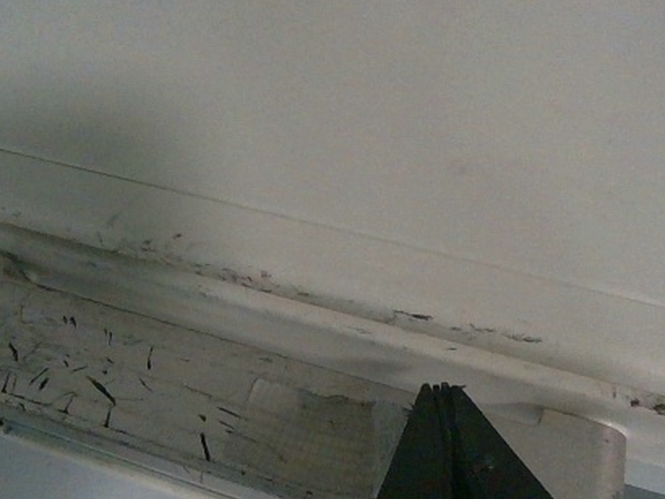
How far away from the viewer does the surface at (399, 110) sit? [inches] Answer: about 5.3 inches
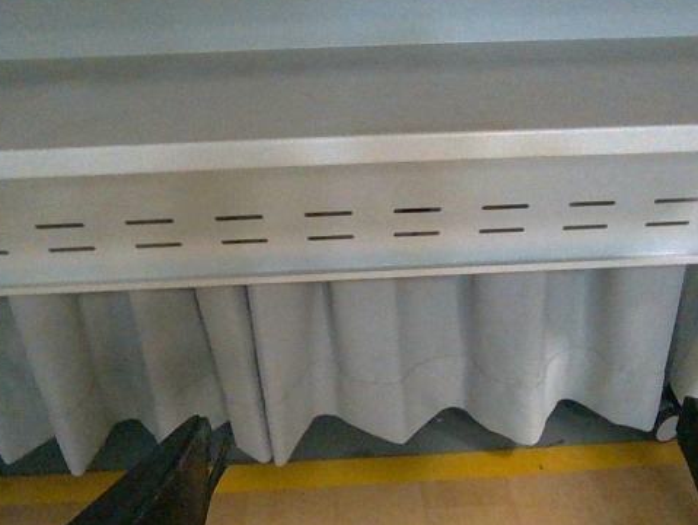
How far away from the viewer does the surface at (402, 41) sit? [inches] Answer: about 22.4 inches
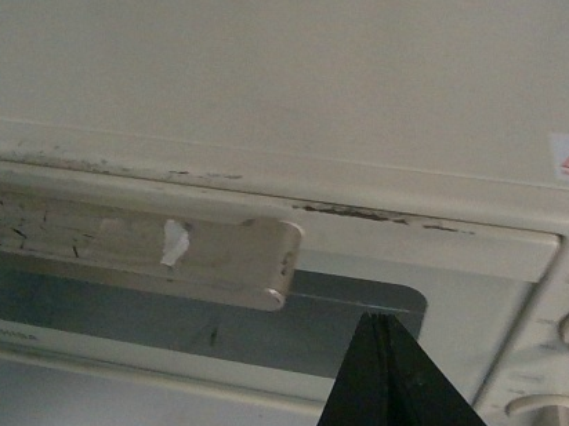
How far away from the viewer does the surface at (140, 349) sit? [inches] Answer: about 11.3 inches
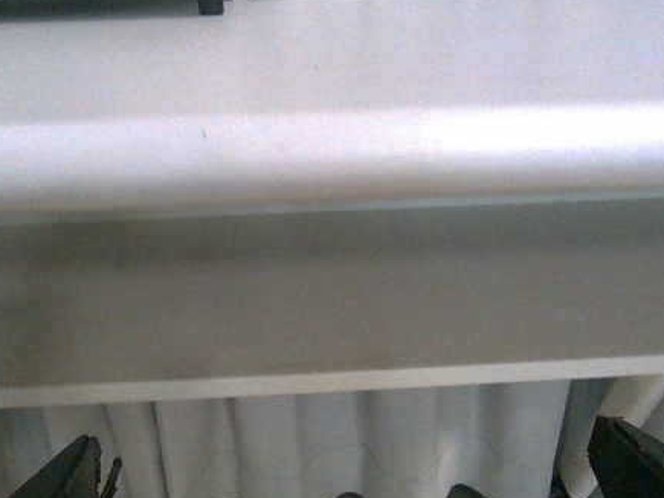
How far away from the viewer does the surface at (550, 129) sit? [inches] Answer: about 8.8 inches
